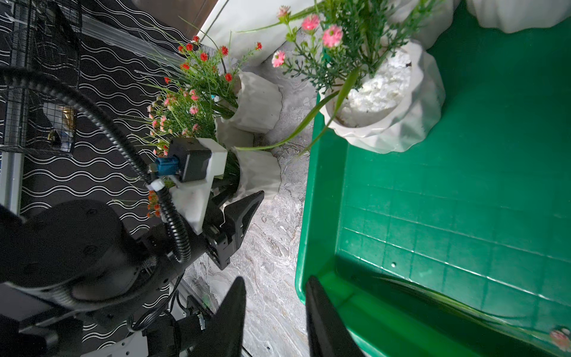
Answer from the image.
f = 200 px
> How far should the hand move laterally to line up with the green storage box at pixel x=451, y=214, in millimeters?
right: 155
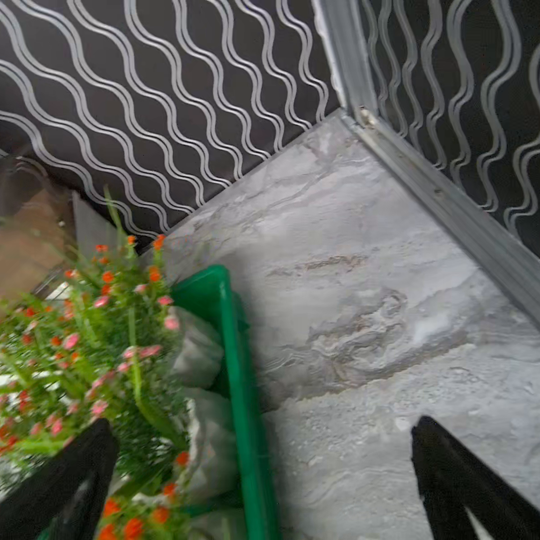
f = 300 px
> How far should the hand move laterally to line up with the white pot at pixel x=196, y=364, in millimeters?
left: 75
